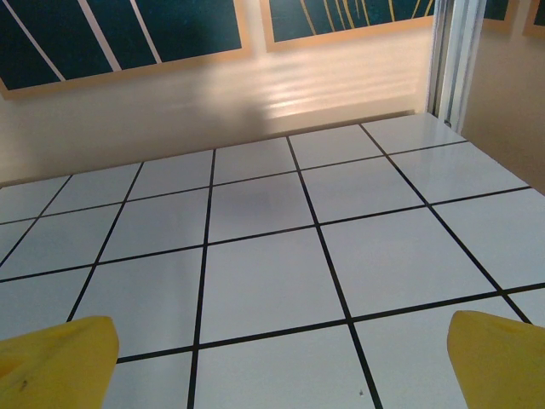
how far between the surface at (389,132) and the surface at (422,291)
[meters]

0.258

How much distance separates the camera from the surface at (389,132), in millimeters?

427

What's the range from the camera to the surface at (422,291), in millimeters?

225

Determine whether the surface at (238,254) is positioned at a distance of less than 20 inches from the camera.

Yes.

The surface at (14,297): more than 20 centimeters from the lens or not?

Yes.

